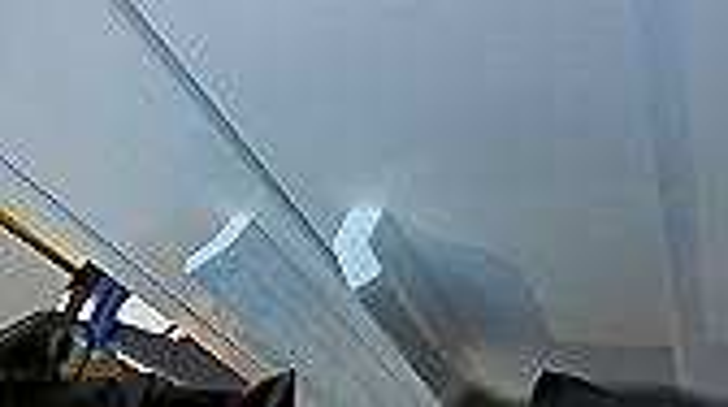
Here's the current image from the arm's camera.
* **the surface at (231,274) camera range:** 16 cm
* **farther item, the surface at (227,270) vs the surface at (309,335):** the surface at (309,335)
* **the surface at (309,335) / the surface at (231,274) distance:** 5 cm
